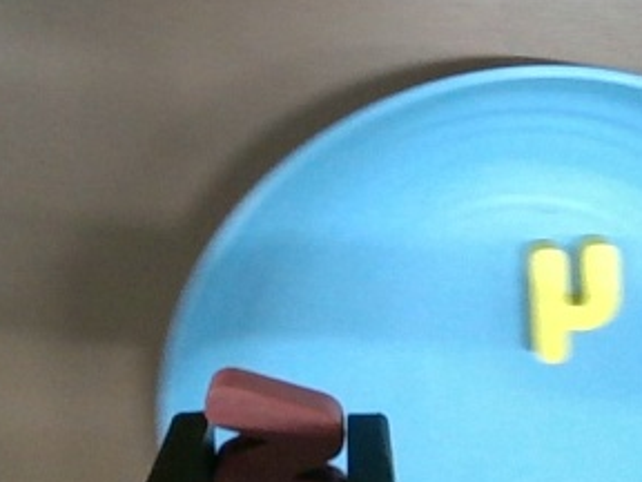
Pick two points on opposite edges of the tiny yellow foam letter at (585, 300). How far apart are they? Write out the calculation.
Actual span ≈ 2.5 cm
Opposite edges: (527, 300), (620, 300)
Span in the image = 620 - 527 = 93 px
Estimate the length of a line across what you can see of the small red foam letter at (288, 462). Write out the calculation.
Actual span ≈ 2.1 cm
Opposite edges: (214, 474), (335, 456)
Span in the image = √((335 - 214)² + (474 - 456)²) = 122 px
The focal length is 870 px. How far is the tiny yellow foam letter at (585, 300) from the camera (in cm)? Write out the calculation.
Depth = focal length × actual span / span in the image = 870 × 2.5 / 93 = 23.4 cm
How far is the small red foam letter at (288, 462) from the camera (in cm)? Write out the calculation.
Depth = focal length × actual span / span in the image = 870 × 2.1 / 122 = 15.0 cm
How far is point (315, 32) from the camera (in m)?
0.23
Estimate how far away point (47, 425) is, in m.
0.26
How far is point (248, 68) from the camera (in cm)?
23.2
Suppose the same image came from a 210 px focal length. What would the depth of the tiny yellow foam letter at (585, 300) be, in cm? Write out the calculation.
Depth = focal length × actual span / span in the image = 210 × 2.5 / 93 = 5.6 cm
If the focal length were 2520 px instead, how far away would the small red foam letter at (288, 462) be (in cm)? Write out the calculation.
Depth = focal length × actual span / span in the image = 2520 × 2.1 / 122 = 43.4 cm
